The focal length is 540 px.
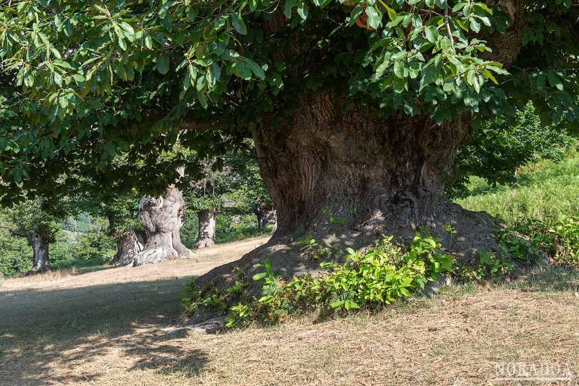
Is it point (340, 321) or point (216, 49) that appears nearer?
point (216, 49)

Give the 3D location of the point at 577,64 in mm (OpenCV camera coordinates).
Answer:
(3738, -1676, 6969)

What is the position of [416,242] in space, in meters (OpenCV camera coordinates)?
(1.51, 0.59, 6.38)

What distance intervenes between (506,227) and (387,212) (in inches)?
70.7

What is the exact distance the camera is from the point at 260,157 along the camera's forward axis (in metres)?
8.32

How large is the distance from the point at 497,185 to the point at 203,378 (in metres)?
21.1

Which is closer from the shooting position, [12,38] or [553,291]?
[12,38]

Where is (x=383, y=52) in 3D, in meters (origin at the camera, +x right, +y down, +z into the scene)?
(0.66, -0.98, 3.76)

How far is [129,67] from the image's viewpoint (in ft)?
13.2

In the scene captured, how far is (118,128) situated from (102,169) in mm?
608

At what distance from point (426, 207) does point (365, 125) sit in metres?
1.37

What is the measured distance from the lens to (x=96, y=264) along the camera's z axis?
115 feet

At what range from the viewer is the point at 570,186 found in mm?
10273

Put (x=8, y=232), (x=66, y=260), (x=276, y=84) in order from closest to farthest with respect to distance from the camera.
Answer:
1. (x=276, y=84)
2. (x=8, y=232)
3. (x=66, y=260)

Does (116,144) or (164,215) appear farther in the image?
(164,215)

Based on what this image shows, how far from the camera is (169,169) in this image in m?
9.73

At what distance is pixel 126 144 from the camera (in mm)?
6148

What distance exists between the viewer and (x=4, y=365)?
6094 mm

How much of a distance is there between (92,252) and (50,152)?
38857 millimetres

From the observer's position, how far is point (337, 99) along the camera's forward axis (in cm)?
700

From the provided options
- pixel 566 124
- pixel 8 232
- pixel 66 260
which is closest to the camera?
pixel 566 124

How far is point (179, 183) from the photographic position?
33.6 ft

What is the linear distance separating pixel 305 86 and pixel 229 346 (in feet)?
10.0
